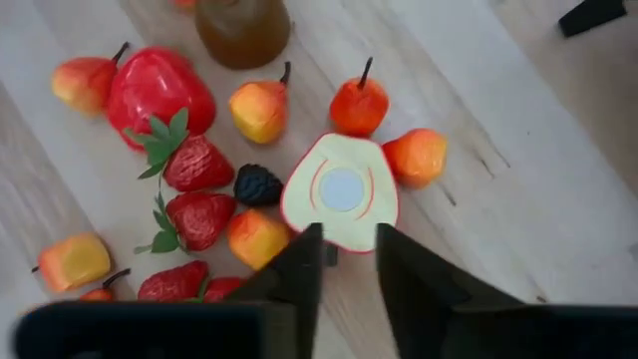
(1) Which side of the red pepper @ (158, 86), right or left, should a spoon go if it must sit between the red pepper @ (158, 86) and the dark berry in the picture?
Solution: right
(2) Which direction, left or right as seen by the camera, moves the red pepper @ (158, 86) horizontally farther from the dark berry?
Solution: left
